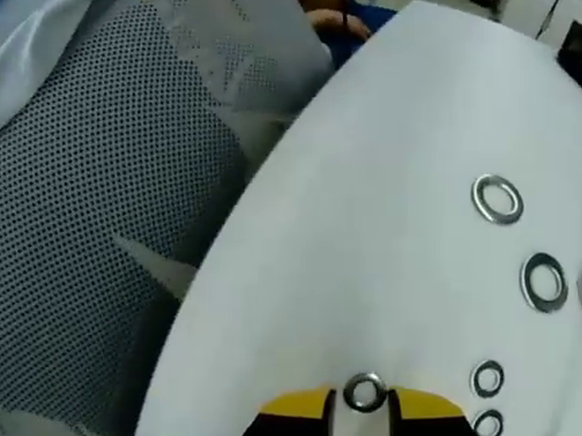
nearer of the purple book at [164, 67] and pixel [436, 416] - No purple book in view.
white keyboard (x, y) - White keyboard not visible.
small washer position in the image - [365, 394]
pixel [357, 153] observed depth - 0.175 m.
